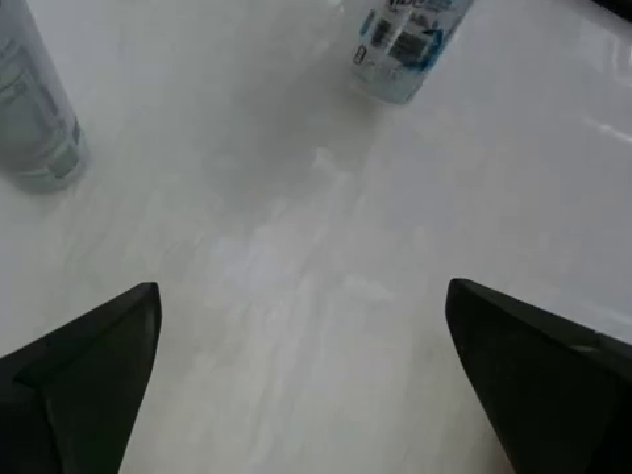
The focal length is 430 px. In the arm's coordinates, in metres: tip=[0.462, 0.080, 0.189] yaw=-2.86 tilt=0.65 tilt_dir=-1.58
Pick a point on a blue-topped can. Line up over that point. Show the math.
Blue-topped can: pixel (410, 26)
Going straight down, the gripper lands at: (219, 333)
Gap right in the picture ~ 0.107 m
Gap up in the picture ~ 0.189 m
Picture right, in the arm's axes = (cos(yaw), sin(yaw)) = (cos(-2.86), sin(-2.86)) = (-0.961, -0.278)
Picture up, in the arm's axes = (-sin(yaw), cos(yaw)) = (0.278, -0.961)
Move = gap right * picture right + gap up * picture up = 0.107 * (-0.961, -0.278) + 0.189 * (0.278, -0.961) = (-0.050, -0.211) m
New position = tip + move = (0.462, 0.080) + (-0.050, -0.211) = (0.412, -0.131) m
Distance to move = sqrt((-0.050)**2 + (-0.211)**2) = 0.217 m
Lined up already (within 0.02 m)? 0.217 >= 0.02, so no
